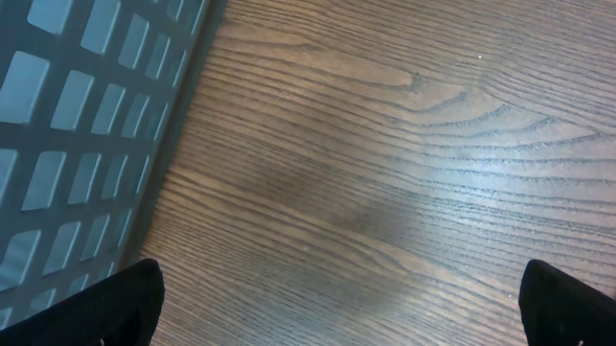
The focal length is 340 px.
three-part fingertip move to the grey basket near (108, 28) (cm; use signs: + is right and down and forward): [-10, -6, 9]
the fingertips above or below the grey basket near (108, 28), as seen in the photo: below
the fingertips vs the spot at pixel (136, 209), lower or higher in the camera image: lower
